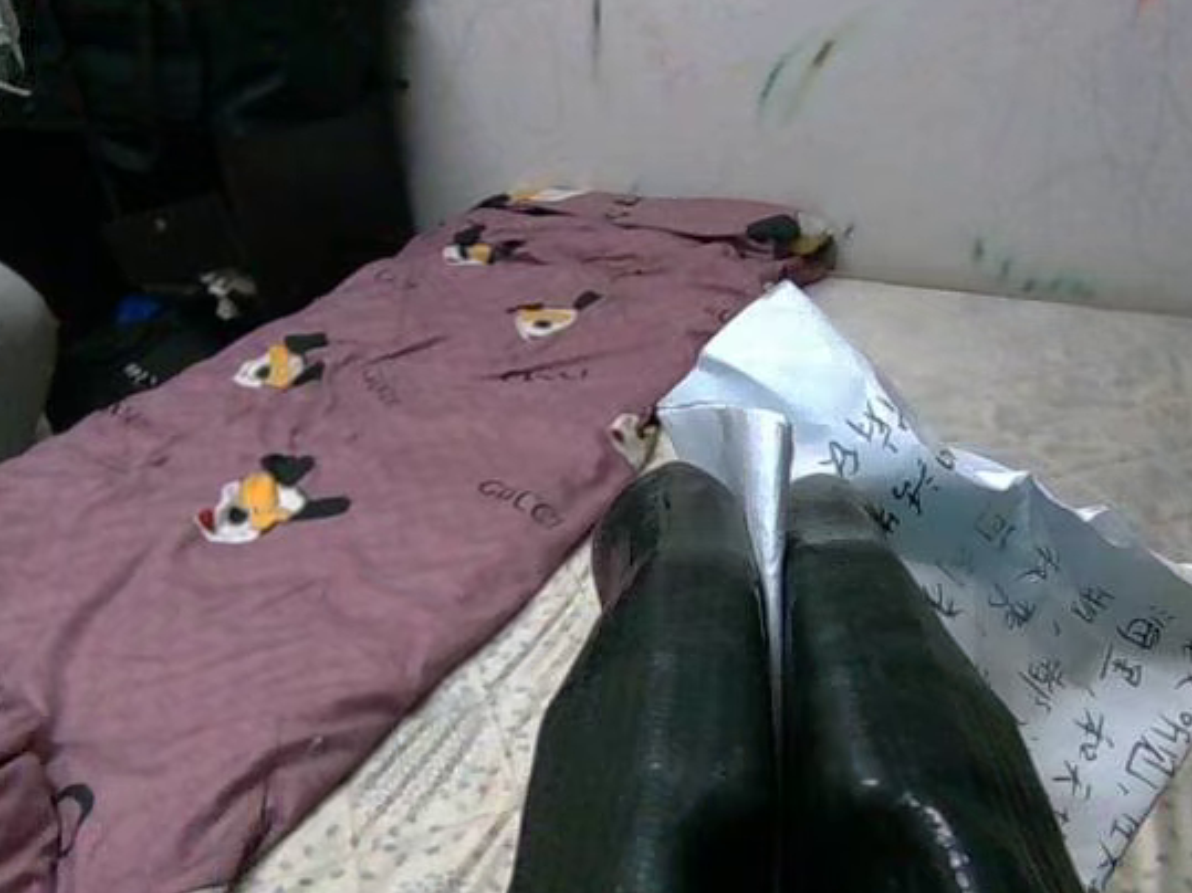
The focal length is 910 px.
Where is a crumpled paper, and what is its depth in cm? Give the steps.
Position in the image: (1007, 547)
Endpoints: (759, 299), (1186, 753)
Size in pixels = √((1186 - 759)² + (753 - 299)²) = 623 px
True size ≈ 7.4 cm
Depth = focal length × true size / size in pixels = 910 × 7.4 / 623 = 10.8 cm
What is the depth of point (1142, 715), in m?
0.106
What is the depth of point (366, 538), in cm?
76.6
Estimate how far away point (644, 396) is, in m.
0.951
